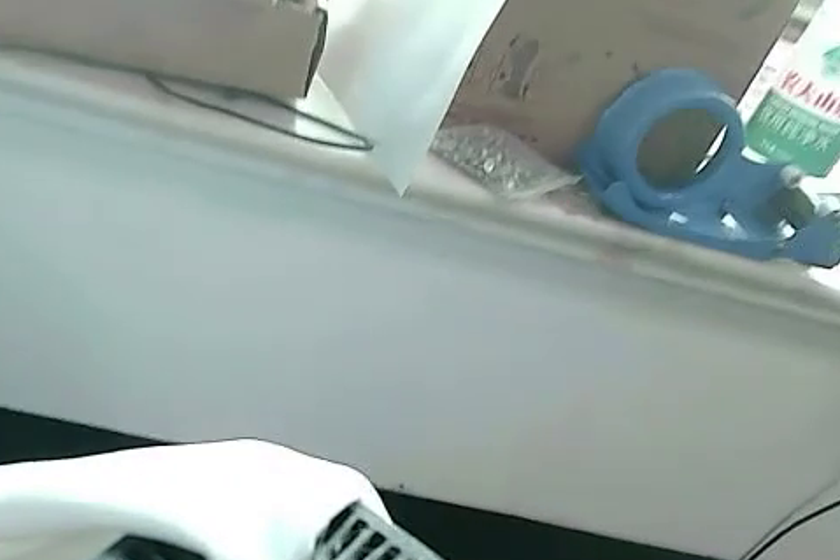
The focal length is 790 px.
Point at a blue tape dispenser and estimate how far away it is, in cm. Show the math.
Position in the image: (744, 208)
Opposite edges: (615, 99), (775, 257)
Size in the image = √((775 - 615)² + (257 - 99)²) = 225 px
Physical size ≈ 14.1 cm
Depth = focal length × physical size / size in the image = 790 × 14.1 / 225 = 49.5 cm
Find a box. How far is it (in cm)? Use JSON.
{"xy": [78, 2], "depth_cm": 42.4}
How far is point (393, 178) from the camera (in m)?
0.434
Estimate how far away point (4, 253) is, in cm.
51.3
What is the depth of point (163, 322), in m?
0.541
